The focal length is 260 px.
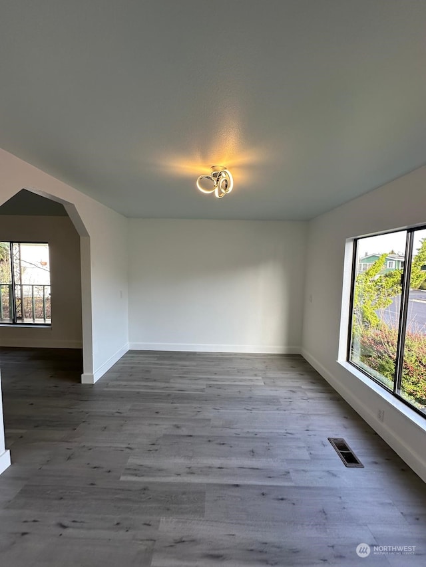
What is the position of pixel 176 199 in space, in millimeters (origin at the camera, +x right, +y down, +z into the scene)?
(-447, -1042, 3156)

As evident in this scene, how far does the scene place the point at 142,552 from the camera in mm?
1408

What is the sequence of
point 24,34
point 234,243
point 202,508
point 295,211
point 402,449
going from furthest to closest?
point 234,243
point 295,211
point 402,449
point 202,508
point 24,34

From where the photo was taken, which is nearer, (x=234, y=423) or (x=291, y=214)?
(x=234, y=423)

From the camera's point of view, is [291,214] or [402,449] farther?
[291,214]

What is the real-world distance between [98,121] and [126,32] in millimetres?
646

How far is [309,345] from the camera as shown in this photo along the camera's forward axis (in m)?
4.32

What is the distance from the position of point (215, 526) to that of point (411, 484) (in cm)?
147

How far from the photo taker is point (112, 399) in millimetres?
3014

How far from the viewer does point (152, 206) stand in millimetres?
3598

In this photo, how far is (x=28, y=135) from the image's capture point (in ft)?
5.34

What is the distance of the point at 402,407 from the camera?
2242 millimetres

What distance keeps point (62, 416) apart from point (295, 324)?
3706 mm

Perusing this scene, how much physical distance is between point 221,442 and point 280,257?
10.4 feet

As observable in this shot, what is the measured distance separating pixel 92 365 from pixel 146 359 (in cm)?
100

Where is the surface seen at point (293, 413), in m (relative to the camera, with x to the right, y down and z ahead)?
(0.87, 1.42, 2.78)

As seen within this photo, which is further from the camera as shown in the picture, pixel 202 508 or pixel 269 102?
pixel 202 508

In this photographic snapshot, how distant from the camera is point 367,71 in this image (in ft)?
3.42

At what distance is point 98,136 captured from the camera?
162cm

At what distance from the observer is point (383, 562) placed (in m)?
1.39

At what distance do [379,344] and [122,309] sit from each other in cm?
378

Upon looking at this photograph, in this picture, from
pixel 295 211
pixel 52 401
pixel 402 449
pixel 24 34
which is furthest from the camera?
pixel 295 211

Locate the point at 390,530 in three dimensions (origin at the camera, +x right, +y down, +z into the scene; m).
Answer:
(1.07, 1.50, 1.55)
